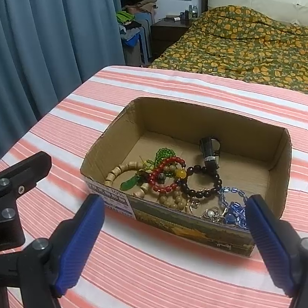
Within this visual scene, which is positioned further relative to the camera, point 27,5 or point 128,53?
point 128,53

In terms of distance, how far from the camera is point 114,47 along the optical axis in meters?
1.887

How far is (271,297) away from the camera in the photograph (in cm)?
24.6

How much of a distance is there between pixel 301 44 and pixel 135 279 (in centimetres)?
197.4

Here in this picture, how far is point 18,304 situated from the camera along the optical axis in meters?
0.264

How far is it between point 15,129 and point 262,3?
2.241 meters

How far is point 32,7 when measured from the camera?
117.1cm

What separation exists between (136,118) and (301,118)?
40.2 centimetres

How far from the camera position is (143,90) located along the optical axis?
64.0 centimetres

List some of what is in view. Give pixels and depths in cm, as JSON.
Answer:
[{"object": "bed", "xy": [284, 54], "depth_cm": 141.9}]

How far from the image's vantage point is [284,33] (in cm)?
153.9

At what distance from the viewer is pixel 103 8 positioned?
1633mm

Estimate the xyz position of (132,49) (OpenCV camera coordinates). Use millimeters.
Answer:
(-225, -1017, 2121)

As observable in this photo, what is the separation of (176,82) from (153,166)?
336mm

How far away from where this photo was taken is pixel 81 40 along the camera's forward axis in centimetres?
161.7

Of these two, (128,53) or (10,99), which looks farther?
(128,53)

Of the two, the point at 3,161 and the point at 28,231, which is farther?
the point at 3,161

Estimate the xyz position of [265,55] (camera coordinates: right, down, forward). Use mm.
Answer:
(780, -692, 1402)
